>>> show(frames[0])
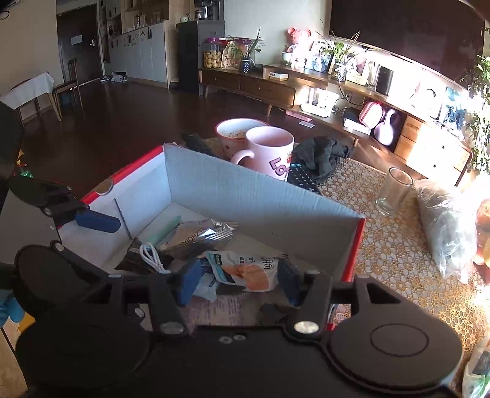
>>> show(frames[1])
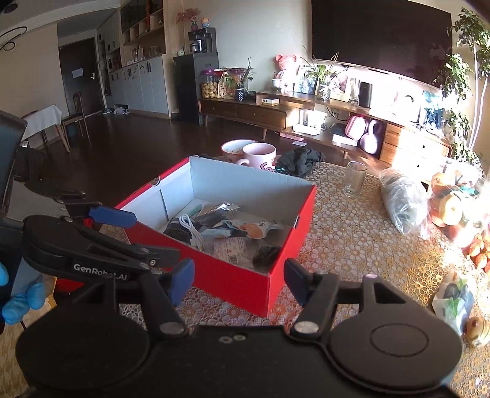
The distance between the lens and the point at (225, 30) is 1.99 m.
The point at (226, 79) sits 2.15 m from the camera.
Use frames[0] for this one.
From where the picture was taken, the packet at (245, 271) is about 0.25 m away.
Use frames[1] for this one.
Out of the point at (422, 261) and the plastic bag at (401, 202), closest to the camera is the point at (422, 261).
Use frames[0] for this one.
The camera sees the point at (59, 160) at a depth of 1.49 m.
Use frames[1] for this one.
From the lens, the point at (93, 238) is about 0.13 m away.
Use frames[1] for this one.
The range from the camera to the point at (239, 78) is 2.11 m.
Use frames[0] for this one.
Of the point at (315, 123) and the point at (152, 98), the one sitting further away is the point at (152, 98).
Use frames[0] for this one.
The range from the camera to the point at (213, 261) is 0.26 m.
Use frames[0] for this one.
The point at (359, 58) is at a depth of 1.28 m.
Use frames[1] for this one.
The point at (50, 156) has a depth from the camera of 2.52 m.
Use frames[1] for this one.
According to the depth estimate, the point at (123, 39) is 2.95 m from the camera.
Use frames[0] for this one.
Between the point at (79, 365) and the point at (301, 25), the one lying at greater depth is the point at (301, 25).
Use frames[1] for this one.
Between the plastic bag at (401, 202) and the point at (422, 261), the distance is 0.13 m.
